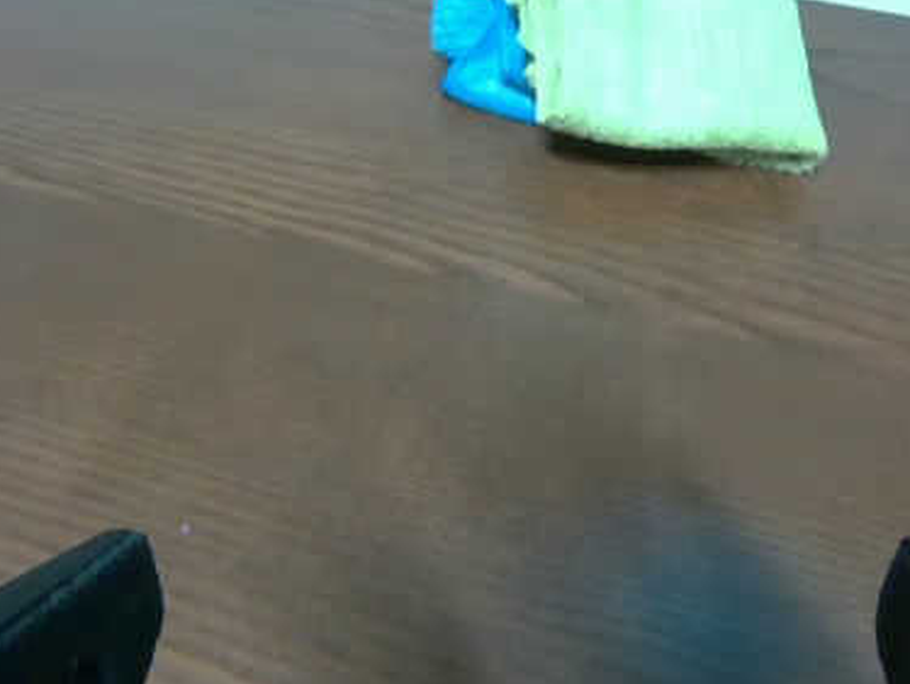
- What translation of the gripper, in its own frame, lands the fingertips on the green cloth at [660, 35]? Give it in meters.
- 0.071 metres right, 0.016 metres up and 0.327 metres forward
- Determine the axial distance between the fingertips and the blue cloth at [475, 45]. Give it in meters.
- 0.368 metres
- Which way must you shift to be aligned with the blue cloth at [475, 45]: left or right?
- left
